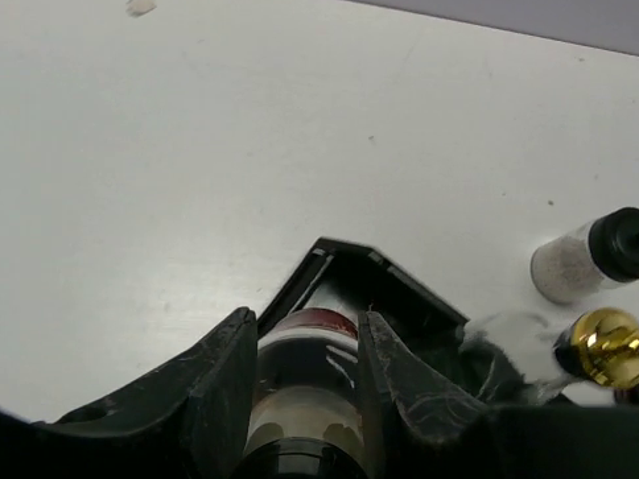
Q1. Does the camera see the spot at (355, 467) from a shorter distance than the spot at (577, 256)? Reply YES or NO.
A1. YES.

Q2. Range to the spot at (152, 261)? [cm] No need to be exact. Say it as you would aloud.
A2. Forty-five centimetres.

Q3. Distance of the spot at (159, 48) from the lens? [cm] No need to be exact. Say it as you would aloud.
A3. Fifty-one centimetres.

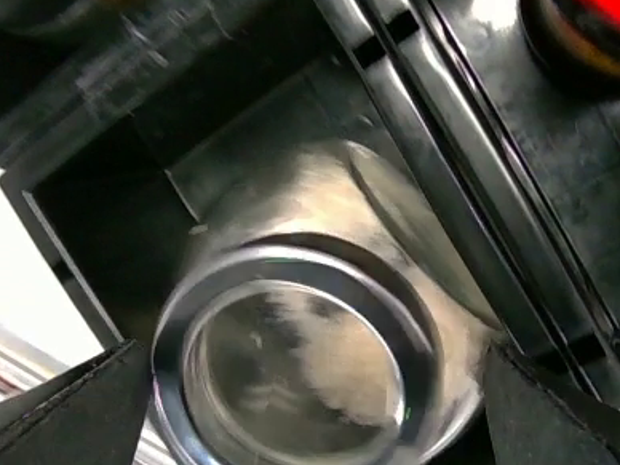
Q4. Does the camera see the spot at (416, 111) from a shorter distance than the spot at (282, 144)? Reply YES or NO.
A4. YES.

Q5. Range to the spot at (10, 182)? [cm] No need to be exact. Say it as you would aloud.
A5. Nineteen centimetres.

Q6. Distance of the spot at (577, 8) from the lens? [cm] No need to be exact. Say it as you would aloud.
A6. Ten centimetres.

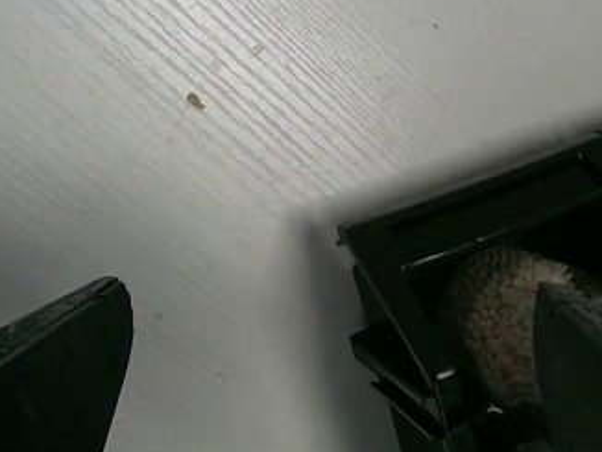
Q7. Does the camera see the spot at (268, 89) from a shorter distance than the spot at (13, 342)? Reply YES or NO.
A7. NO.

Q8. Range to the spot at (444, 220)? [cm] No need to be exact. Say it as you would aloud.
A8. Twenty-six centimetres.

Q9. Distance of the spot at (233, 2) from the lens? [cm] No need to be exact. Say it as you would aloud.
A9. Twenty-six centimetres.

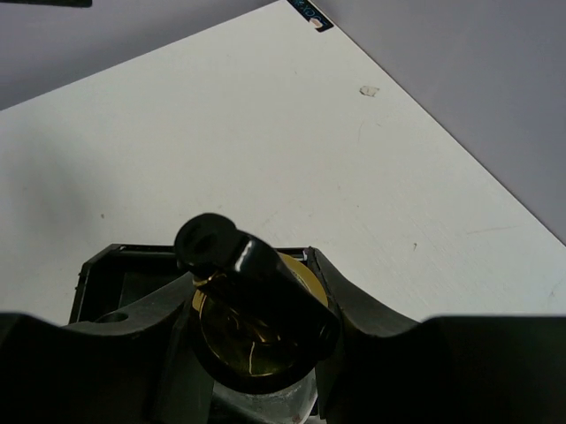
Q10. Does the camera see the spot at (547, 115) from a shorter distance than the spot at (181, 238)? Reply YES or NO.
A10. NO.

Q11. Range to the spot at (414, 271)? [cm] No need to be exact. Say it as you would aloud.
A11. Forty-three centimetres.

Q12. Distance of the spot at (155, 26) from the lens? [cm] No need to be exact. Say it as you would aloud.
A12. Fifty-nine centimetres.

